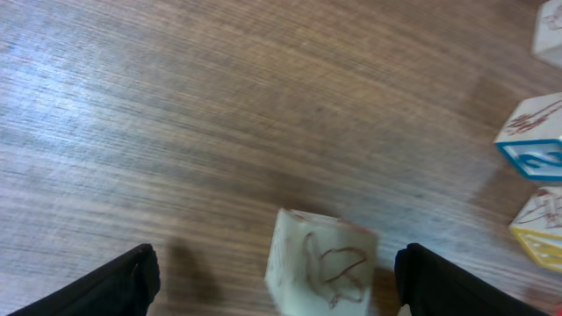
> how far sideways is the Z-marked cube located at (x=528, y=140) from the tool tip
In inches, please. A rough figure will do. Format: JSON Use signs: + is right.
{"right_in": 5}
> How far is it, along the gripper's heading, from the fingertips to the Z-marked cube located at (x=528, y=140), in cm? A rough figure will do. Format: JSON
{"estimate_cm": 5}
